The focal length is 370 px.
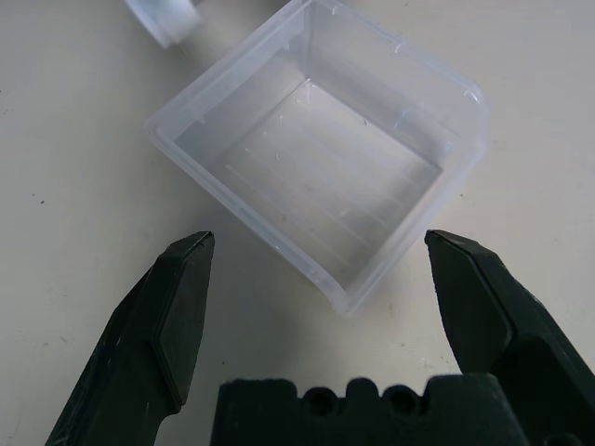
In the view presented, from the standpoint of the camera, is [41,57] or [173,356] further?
[41,57]

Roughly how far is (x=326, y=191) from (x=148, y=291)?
106 millimetres

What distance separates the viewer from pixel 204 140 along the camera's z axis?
0.186 meters

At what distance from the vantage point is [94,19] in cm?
22.9

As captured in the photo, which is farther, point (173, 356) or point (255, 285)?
point (255, 285)

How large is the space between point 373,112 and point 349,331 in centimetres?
11.1

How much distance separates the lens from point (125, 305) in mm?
87

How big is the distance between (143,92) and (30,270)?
0.109 m

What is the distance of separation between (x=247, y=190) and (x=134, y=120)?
7.8cm

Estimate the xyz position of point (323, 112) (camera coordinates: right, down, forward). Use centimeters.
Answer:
(1.7, -5.9, 19.5)

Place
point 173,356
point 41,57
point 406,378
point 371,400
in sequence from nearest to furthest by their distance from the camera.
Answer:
point 371,400, point 173,356, point 406,378, point 41,57

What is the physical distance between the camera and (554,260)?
0.159 meters

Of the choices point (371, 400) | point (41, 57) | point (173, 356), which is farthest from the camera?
point (41, 57)

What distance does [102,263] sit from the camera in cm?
16.9

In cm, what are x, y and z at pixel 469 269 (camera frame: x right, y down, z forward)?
(4.6, 1.2, 9.5)

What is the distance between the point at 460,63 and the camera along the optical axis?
7.86 inches

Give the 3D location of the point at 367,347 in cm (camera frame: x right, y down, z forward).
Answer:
(3.1, 5.1, 15.1)

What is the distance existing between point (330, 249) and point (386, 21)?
5.73 inches

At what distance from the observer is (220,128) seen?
19.0 cm

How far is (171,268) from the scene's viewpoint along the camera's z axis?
0.098 m

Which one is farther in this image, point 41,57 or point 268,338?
point 41,57

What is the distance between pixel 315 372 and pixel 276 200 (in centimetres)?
7.8

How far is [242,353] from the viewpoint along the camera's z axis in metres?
0.155
